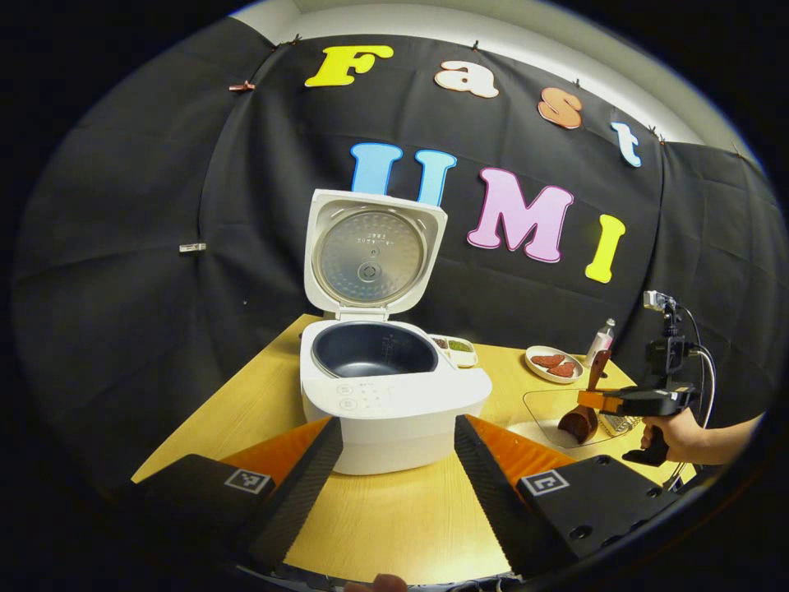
The estimated width of the lid @ [374, 233] is 229 mm.
The distance separating the dark inner pot @ [363, 348] and the white rice cooker @ [381, 381] is roughly 237 mm.
Seen from the camera, of the dark inner pot @ [363, 348] and the lid @ [374, 233] the further one is the dark inner pot.
The distance between the camera and the white rice cooker @ [381, 381] comes out to 281 mm.
